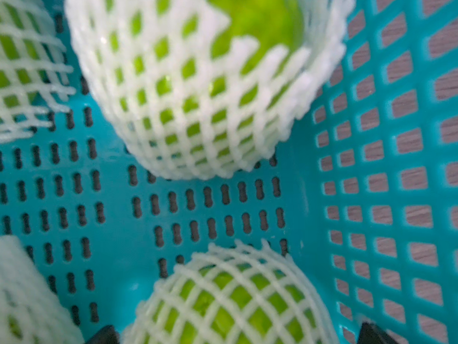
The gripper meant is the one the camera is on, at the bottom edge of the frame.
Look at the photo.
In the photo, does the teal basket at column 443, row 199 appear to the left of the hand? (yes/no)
no
